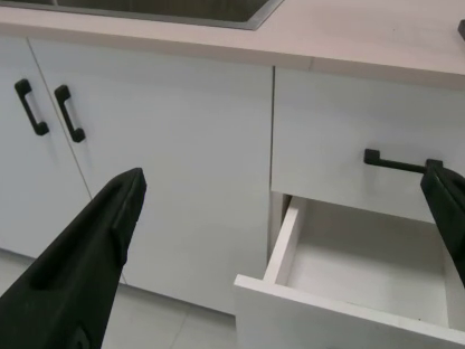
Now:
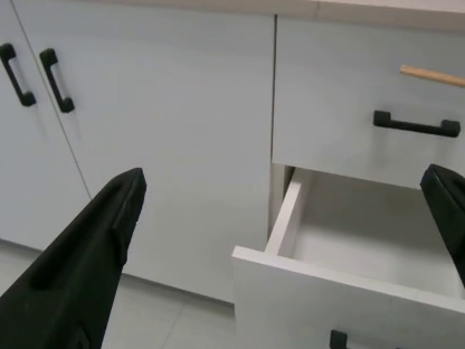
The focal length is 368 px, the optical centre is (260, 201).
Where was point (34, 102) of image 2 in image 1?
[47, 131]
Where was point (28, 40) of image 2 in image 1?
[43, 77]
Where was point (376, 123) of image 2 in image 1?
[366, 161]
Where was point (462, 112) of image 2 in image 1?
[445, 152]
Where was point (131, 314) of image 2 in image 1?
[136, 325]
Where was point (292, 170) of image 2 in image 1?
[289, 198]
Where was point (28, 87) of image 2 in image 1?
[42, 118]
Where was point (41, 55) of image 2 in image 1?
[56, 91]
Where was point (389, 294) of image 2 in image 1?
[377, 322]
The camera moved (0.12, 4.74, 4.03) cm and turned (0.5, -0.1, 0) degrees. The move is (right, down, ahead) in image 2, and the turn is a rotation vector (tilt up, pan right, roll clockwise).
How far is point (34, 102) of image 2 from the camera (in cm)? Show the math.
Match in image 1: (47, 131)
Lens distortion: small
Without the rotation = (47, 131) rotated by (-0.5, 0.1, 0) degrees = (48, 134)
Shift in y = 134 - 102 = 32 px
Pixels from centre = 134 - 201 = -67 px
Depth = (focal length · move down - pixels from centre · move ahead) / shift = (368 · 4.74 - (-67) · 4.03) / 32 = (1744.32 - (-270.01)) / 32 = 2014.33 / 32 = 62.9 cm
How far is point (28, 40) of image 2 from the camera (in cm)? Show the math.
Match in image 1: (43, 77)
Lens distortion: small
Without the rotation = (43, 77) rotated by (-0.5, 0.1, 0) degrees = (44, 81)
Shift in y = 81 - 40 = 41 px
Pixels from centre = 81 - 201 = -120 px
Depth = (focal length · move down - pixels from centre · move ahead) / shift = (368 · 4.74 - (-120) · 4.03) / 41 = (1744.32 - (-483.6)) / 41 = 2227.92 / 41 = 54.3 cm
